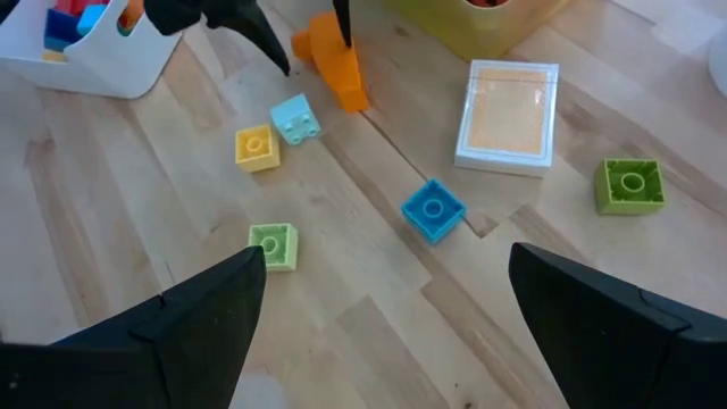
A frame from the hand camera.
Question: Need to move the gripper away from the orange block located at [334, 57] — which way sideways should it go?
Answer: right

Question: Horizontally, does moving the gripper right lead toward the pale blue block located at [293, 118]?
Answer: no

Question: Is the yellow block located at [256, 141] found to the left or right of the green block located at [629, 186] in this wrist-cam image?
Answer: left

Question: vertically in the picture, does the green block located at [629, 186] go down or up to reach the pale blue block located at [293, 118]?
Answer: up

Question: In the frame, which way do you look from the green block located at [629, 186] to find the orange block located at [334, 57]: down or up?
Answer: up

